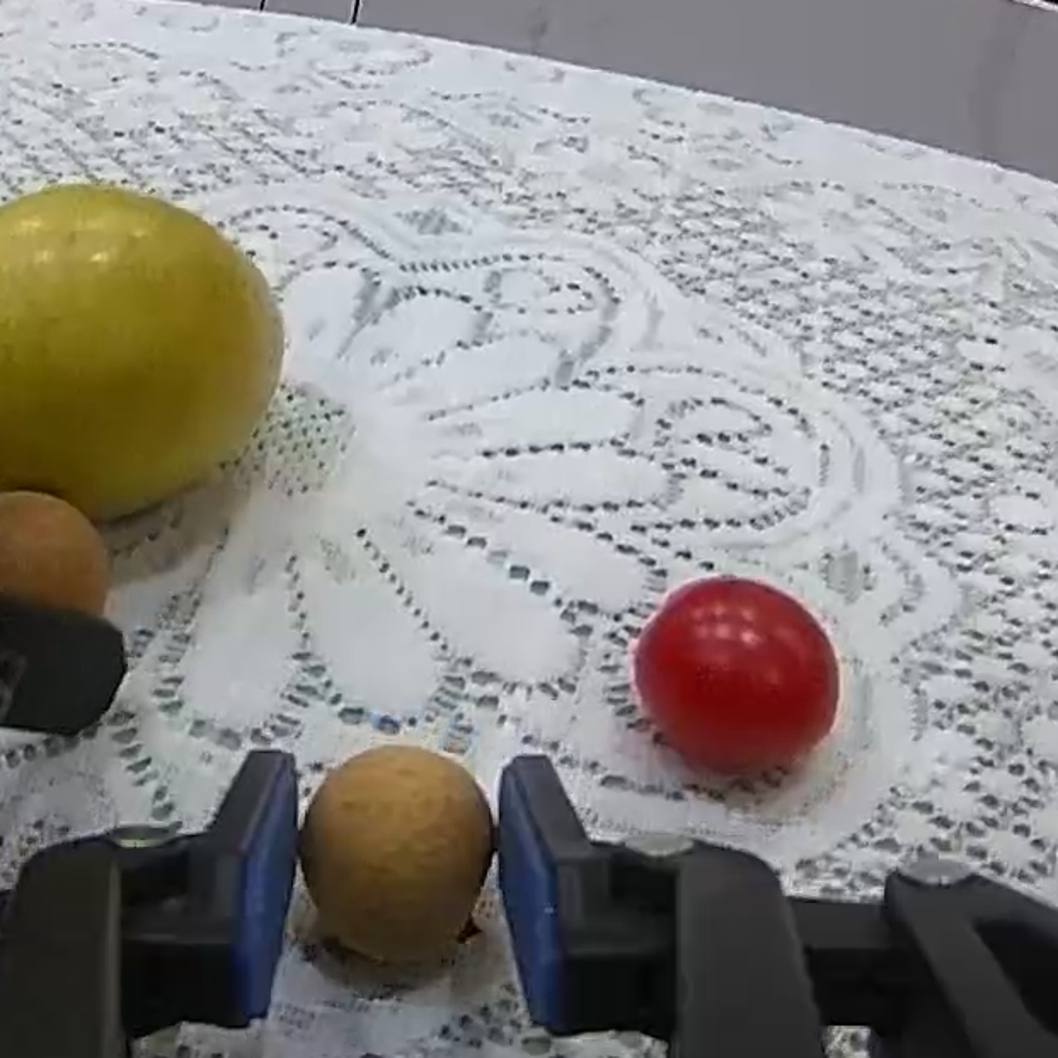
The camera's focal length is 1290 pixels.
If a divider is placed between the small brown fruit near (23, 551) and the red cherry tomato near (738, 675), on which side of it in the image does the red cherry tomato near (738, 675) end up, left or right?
right

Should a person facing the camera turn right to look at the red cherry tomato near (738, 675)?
no

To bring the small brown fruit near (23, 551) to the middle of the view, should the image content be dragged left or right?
right

